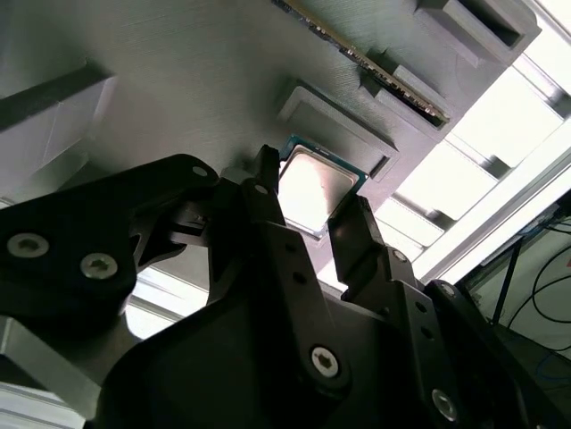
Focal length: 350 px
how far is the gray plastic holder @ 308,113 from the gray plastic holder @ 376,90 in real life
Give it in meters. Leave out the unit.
0.030
